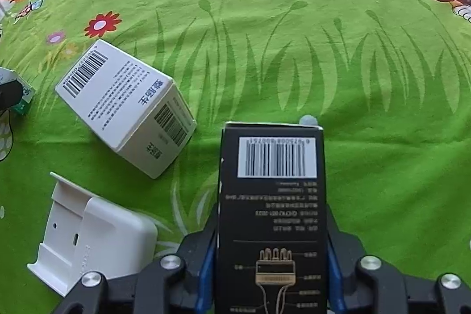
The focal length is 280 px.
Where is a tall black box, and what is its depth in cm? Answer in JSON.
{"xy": [272, 218], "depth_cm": 8.8}
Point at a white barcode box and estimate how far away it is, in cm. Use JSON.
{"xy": [125, 107], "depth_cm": 10.3}
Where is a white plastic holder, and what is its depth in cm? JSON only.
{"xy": [89, 241], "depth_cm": 9.8}
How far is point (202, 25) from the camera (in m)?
0.173
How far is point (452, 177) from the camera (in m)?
0.129
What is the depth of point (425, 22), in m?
0.175
